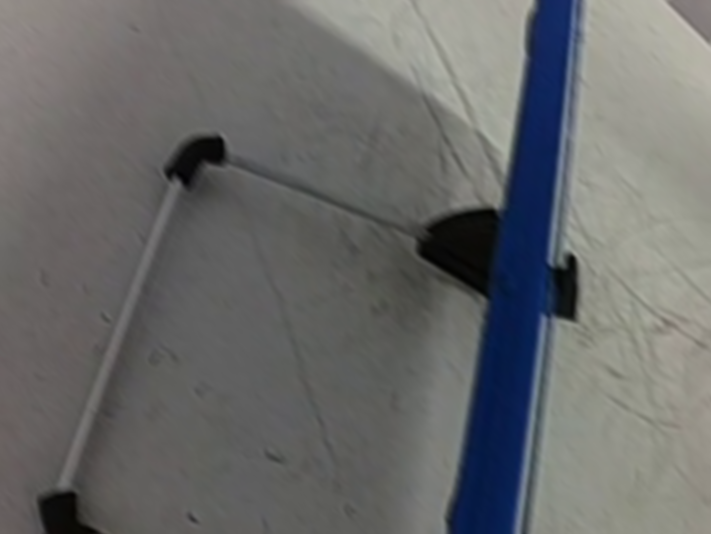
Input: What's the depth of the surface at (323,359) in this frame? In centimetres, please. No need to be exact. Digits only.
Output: 31
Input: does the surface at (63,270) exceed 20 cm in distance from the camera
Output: Yep
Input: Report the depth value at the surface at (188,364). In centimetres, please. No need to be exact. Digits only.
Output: 28
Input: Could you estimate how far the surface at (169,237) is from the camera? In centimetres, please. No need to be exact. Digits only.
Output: 31
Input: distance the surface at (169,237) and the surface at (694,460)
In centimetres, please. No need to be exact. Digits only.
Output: 25
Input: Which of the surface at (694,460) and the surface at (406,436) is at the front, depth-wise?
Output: surface at (406,436)
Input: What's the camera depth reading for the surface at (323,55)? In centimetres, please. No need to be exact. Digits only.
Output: 39
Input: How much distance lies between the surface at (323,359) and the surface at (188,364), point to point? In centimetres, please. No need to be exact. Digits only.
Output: 5
